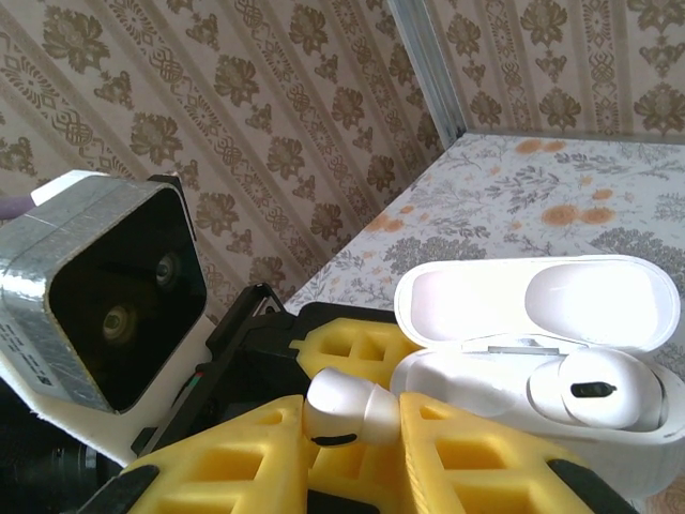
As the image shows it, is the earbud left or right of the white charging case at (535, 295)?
left
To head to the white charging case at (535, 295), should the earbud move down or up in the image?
up
